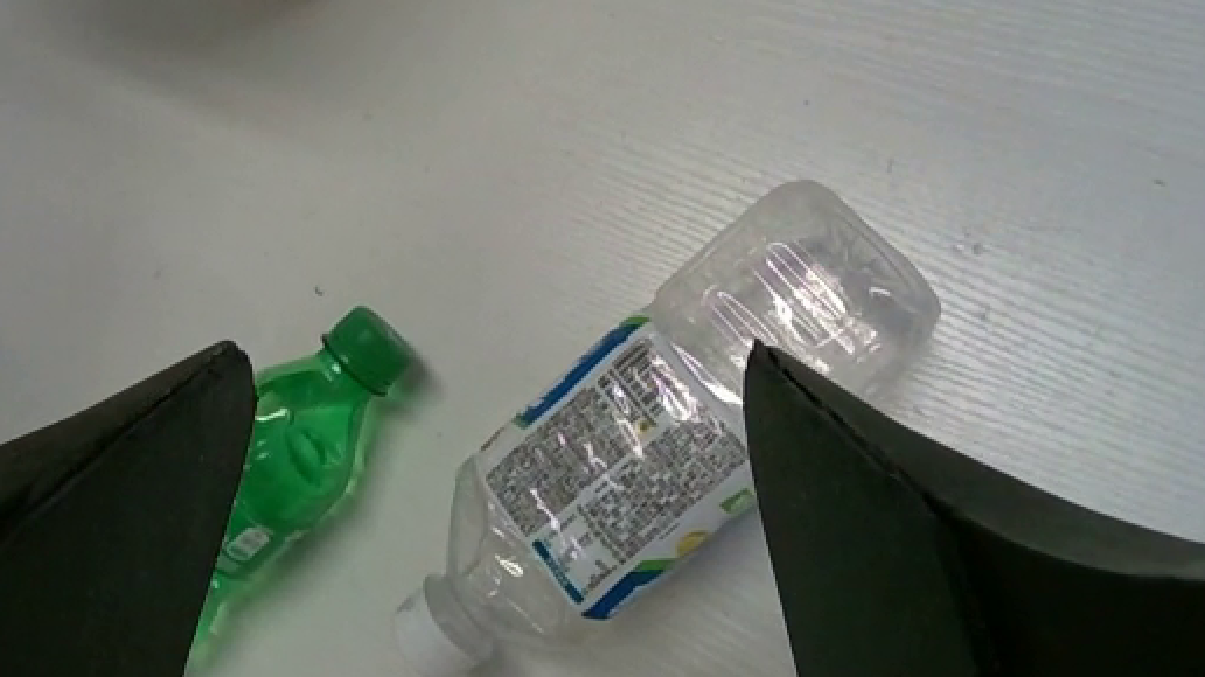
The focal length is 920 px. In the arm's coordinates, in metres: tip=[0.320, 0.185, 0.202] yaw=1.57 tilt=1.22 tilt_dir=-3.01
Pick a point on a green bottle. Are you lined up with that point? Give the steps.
Green bottle: at (304, 463)
Spot straight below the gripper: (659, 451)
Gap right in the picture ≈ -0.134 m
Gap up in the picture ≈ 0.003 m
Picture right, in the arm's axes = (cos(yaw), sin(yaw)) = (cos(1.57), sin(1.57)) = (0.001, 1.000)
Picture up, in the arm's axes = (-sin(yaw), cos(yaw)) = (-1.000, 0.001)
Move = gap right × picture right + gap up × picture up = -0.134 × (0.001, 1.000) + 0.003 × (-1.000, 0.001) = (-0.003, -0.134) m
Goal = tip + move = (0.320, 0.185) + (-0.003, -0.134) = (0.317, 0.051) m
Length of the move = √((-0.003)² + (-0.134)²) = 0.134 m
Lined up (within 0.02 m)? 0.134 ≥ 0.02, so no
